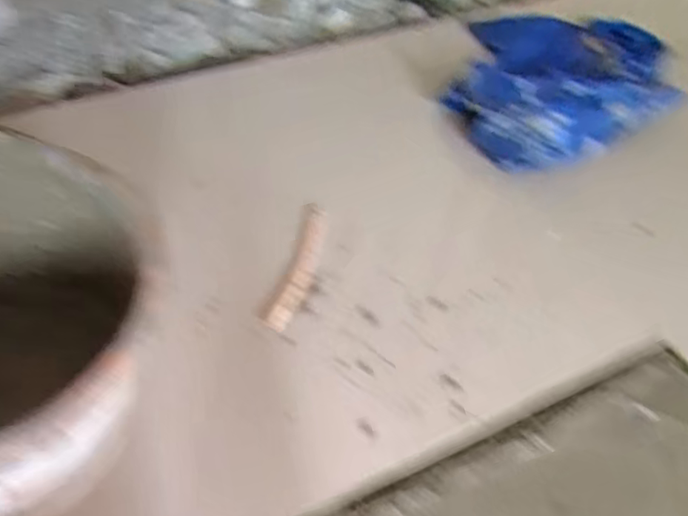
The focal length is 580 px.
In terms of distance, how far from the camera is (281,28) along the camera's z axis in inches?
39.78

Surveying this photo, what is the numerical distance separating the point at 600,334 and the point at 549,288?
0.064m

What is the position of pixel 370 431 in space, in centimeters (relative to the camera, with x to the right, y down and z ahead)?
(2.2, 14.6, 48.7)

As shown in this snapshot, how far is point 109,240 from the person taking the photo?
1.469 feet

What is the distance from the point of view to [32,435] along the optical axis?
27.1cm

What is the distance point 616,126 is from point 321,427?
0.562 m

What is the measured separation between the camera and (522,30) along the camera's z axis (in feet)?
2.929

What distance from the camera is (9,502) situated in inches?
13.61

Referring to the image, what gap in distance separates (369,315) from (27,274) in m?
0.306

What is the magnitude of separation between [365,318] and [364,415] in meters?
0.101

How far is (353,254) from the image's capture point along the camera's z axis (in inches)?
23.55

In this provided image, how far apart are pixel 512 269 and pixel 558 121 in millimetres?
205

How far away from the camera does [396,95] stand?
0.875 metres

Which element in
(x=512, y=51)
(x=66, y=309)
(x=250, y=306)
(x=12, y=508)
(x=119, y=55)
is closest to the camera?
(x=12, y=508)

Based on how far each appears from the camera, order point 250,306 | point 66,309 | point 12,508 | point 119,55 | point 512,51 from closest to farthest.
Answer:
point 12,508, point 66,309, point 250,306, point 512,51, point 119,55

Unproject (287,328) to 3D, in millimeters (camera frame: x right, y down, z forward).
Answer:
(-53, 66, 539)

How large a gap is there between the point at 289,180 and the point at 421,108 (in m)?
0.221

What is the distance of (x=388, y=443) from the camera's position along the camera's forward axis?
484 millimetres

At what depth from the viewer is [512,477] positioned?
0.478 meters

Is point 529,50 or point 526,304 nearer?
point 526,304

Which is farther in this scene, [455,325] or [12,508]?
[455,325]

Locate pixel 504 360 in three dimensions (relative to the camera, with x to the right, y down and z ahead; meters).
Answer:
(0.147, 0.095, 0.547)

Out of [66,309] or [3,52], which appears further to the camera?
[3,52]
